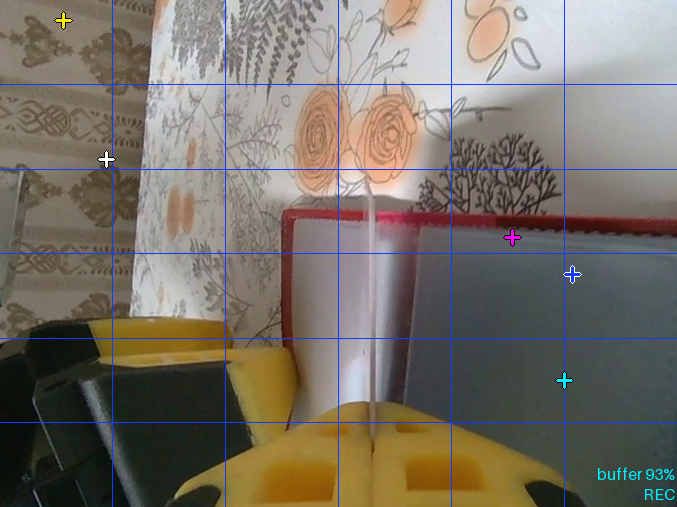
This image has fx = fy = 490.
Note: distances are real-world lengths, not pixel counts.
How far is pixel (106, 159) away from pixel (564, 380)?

22 in.

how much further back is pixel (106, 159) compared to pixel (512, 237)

17 in.

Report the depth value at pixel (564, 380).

3 in.

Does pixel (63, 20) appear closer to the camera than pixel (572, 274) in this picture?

No.

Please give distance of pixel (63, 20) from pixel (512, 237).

22 in.

